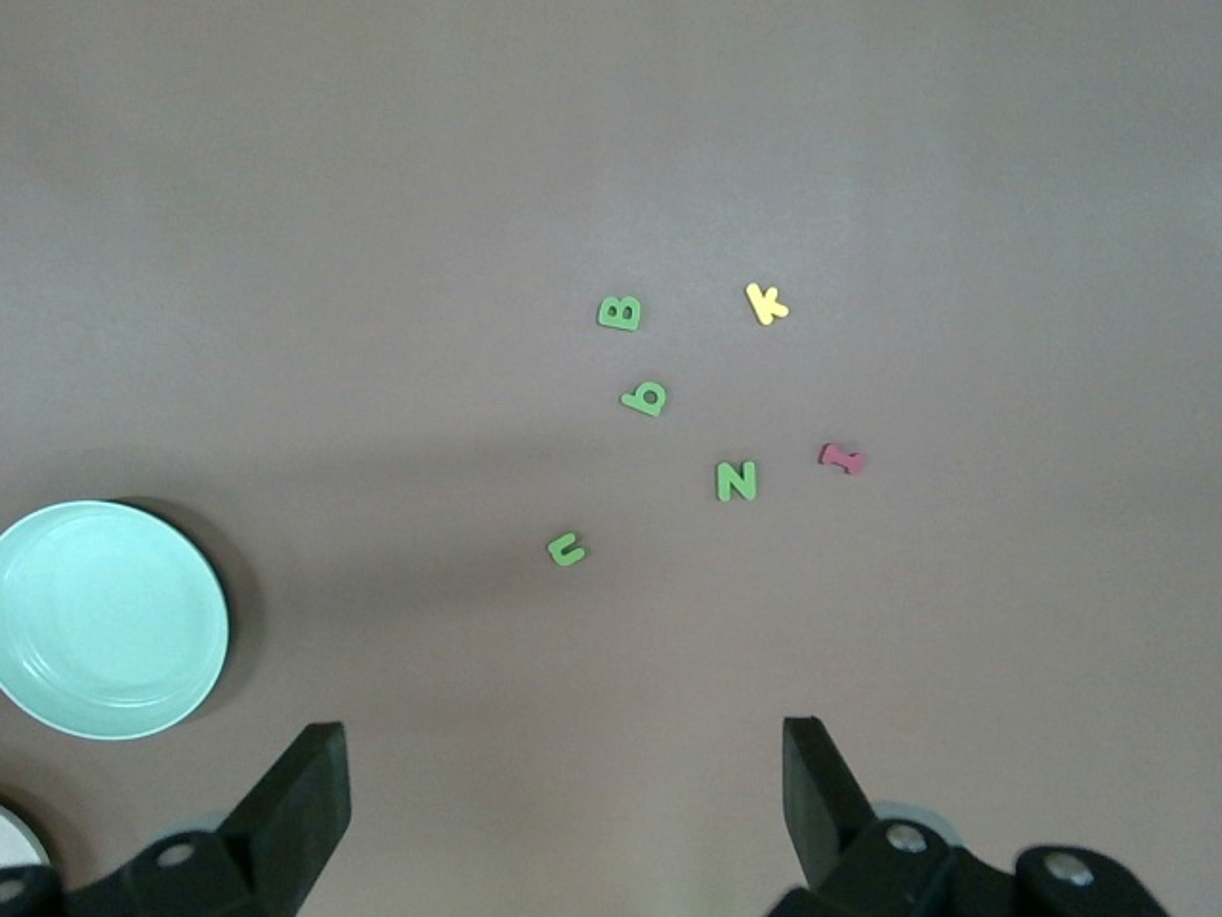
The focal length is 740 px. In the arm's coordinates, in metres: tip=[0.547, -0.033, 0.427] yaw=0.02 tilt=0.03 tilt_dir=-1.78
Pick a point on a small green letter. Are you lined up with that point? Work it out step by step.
Small green letter: at (646, 400)
Going straight down, the gripper lands at: (599, 458)
Error right in the image ≈ 0.037 m
Error up in the image ≈ 0.045 m
Image right, in the arm's axes = (cos(yaw), sin(yaw)) = (cos(0.02), sin(0.02)) = (1.000, 0.020)
Image up, in the arm's axes = (-sin(yaw), cos(yaw)) = (-0.020, 1.000)
Move = error right × image right + error up × image up = 0.037 × (1.000, 0.020) + 0.045 × (-0.020, 1.000) = (0.036, 0.046) m
Target = tip + move = (0.547, -0.033) + (0.036, 0.046) = (0.583, 0.013) m
Distance to move = √(0.036² + 0.046²) = 0.058 m
Lined up (within 0.02 m)? 0.058 ≥ 0.02, so no
